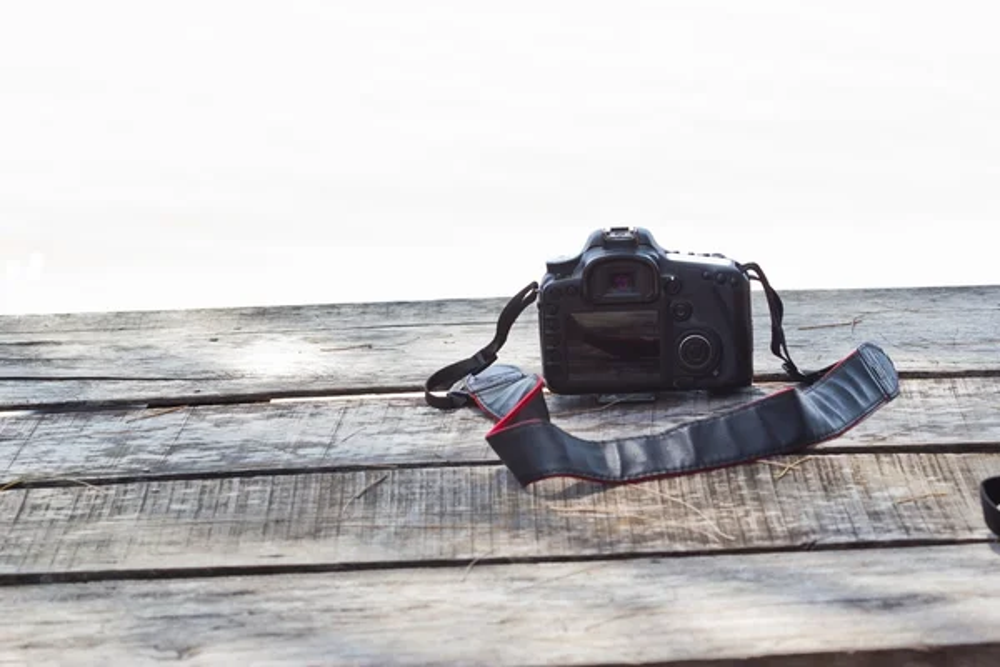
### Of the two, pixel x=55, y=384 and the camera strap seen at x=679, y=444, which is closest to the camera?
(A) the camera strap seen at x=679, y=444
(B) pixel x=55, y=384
A

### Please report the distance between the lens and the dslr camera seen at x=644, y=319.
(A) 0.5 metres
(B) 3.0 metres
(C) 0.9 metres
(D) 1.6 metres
D

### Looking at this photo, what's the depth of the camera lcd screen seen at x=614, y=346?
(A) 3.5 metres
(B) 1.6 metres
B

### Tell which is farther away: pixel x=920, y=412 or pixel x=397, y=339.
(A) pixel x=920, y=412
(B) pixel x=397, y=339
B

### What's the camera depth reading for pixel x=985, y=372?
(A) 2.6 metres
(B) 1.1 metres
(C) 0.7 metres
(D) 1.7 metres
D

